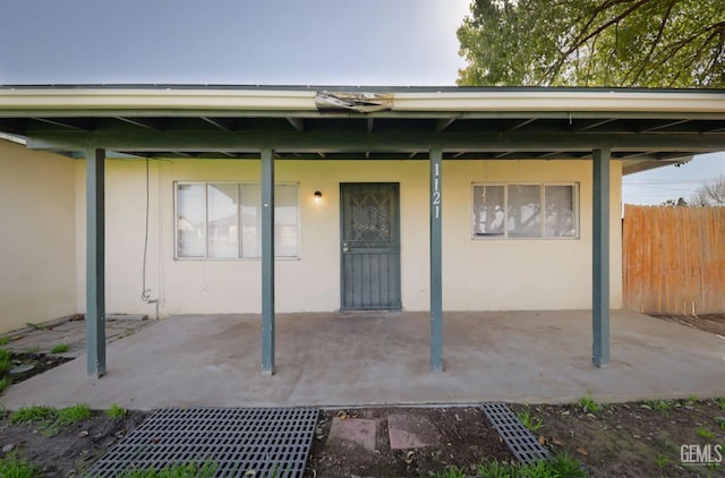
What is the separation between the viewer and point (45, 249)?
4562 millimetres

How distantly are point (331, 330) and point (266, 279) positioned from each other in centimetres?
161

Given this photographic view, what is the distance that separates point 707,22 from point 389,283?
336 inches

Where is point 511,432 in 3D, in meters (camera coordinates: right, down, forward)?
(1.03, 1.33, 2.08)

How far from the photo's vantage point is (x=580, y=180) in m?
5.15

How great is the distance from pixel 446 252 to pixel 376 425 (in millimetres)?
3392

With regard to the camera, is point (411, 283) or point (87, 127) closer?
point (87, 127)

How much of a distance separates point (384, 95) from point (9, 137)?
5113 mm

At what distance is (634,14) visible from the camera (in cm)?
636

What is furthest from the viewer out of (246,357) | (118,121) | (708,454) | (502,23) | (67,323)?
(502,23)

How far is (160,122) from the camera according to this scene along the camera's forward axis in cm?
278

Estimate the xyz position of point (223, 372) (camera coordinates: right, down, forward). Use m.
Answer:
(-1.36, 1.31, 2.96)

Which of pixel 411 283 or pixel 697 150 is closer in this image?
pixel 697 150

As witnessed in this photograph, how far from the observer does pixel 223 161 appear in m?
5.00

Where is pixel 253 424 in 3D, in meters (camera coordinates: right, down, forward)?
(-0.79, 1.35, 2.19)

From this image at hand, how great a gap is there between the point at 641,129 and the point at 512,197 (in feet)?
7.41

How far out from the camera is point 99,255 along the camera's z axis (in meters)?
2.88

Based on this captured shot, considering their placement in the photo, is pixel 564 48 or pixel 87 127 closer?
pixel 87 127

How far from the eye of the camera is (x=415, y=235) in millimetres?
5051

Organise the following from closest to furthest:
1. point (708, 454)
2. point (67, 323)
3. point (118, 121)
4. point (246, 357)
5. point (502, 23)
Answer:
point (708, 454)
point (118, 121)
point (246, 357)
point (67, 323)
point (502, 23)

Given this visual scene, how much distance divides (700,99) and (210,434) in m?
4.51

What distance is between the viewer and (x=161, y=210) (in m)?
4.98

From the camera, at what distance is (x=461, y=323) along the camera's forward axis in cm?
443
